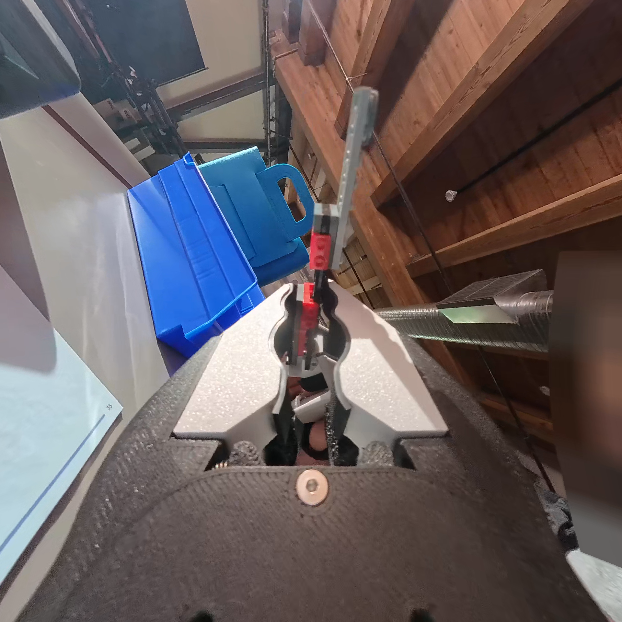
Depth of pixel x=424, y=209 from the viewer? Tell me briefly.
Seen from the camera, pixel x=424, y=209 lies at a depth of 3.57 meters.
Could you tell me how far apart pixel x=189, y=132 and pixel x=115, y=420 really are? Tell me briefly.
Pixel x=115, y=420 lies at a distance from pixel x=189, y=132 of about 6.18 meters.
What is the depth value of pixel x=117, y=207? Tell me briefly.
Relative to the camera, pixel x=117, y=207 sits at a depth of 0.30 meters.
